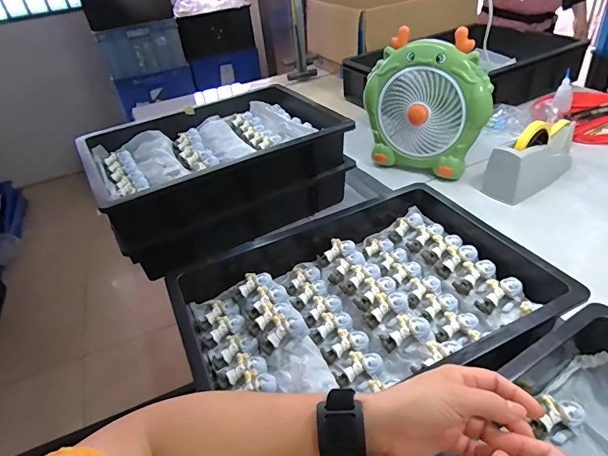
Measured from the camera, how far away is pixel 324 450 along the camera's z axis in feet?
1.01

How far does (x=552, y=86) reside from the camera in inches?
45.46

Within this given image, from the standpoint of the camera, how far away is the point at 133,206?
25.41 inches

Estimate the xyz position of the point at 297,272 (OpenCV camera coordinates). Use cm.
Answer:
(-1.1, 7.2, 65.2)

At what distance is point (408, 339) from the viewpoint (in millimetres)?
501

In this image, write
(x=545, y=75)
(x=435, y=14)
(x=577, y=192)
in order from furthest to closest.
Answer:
(x=435, y=14) > (x=545, y=75) > (x=577, y=192)

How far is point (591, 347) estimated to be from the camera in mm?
446

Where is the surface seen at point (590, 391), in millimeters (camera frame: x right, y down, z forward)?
(316, 180, 444)

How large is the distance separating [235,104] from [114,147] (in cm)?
32.1

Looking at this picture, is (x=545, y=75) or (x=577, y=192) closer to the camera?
(x=577, y=192)

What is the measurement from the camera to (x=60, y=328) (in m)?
1.91

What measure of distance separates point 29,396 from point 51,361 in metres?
0.18

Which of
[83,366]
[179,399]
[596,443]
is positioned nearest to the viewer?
[179,399]

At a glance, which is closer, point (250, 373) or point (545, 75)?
point (250, 373)

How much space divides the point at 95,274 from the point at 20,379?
24.26 inches

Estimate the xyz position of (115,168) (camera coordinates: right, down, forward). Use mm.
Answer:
(-428, -134, 914)

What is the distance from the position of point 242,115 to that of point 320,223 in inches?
19.23

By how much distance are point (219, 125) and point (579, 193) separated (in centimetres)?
80.3

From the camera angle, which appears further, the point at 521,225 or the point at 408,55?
the point at 408,55

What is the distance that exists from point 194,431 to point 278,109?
82.3 cm

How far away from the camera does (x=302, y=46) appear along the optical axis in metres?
1.84

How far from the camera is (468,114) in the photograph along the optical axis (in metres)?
0.78

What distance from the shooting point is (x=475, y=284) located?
55.6cm
